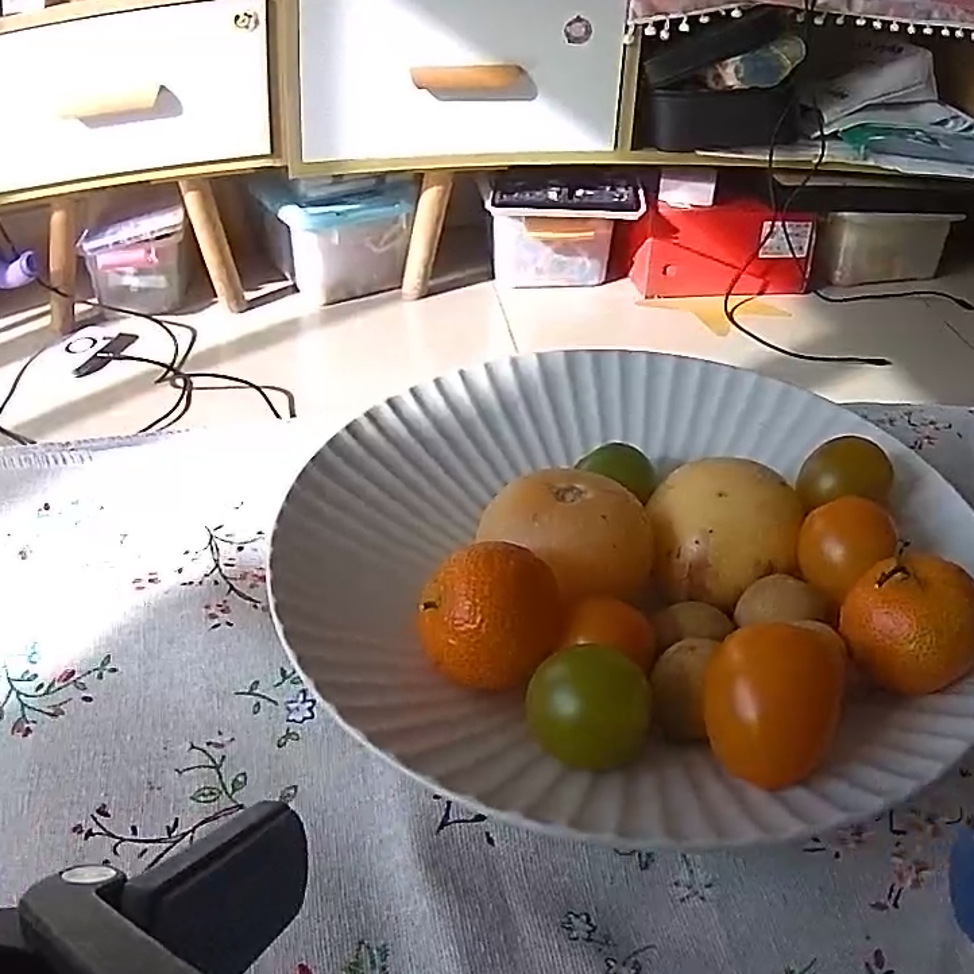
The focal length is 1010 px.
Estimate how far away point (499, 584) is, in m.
0.240
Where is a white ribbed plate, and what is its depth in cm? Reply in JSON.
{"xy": [393, 494], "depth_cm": 29.8}
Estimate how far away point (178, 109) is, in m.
0.907
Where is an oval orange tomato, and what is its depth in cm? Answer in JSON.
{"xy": [776, 683], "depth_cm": 22.0}
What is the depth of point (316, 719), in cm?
25.6
